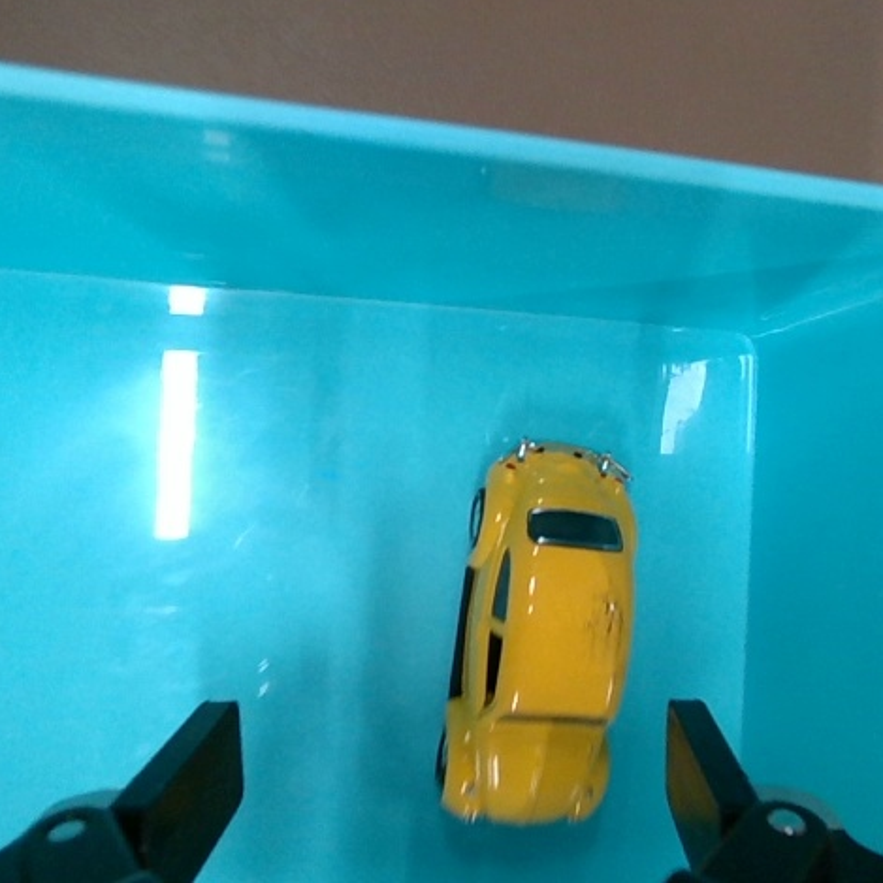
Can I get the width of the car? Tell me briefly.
Just about 4.5 centimeters.
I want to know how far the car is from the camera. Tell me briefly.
Maybe 17.5 centimeters.
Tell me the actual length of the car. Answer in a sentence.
I'd put the car at 9.5 centimeters.
